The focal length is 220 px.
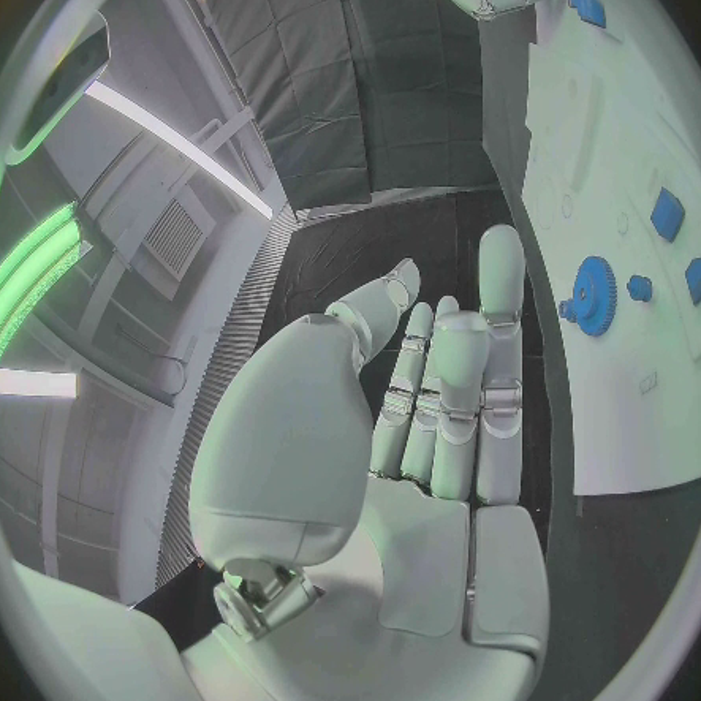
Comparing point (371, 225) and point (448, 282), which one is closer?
point (448, 282)

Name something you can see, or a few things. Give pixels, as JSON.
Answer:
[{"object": "gear", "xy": [589, 296]}]

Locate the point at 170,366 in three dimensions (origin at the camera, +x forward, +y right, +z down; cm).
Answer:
(146.6, -153.8, 10.4)

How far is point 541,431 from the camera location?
514 mm

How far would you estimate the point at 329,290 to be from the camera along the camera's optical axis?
42.48 inches

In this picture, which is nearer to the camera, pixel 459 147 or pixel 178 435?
pixel 459 147

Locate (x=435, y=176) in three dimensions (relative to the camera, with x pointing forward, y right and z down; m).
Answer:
(0.898, 0.423, -0.701)

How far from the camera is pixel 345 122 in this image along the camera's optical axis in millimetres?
814

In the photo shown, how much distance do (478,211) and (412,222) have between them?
325 millimetres

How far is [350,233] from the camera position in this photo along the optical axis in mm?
1161

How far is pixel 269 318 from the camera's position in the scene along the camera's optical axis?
3.943ft

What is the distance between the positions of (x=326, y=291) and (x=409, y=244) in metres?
0.448

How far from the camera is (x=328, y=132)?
2.866ft

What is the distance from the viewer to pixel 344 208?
4.245 feet

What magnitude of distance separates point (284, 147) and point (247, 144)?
7.076 feet

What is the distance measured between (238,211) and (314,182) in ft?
4.993

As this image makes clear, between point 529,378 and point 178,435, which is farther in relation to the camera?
point 178,435

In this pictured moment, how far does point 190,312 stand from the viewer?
1612 mm
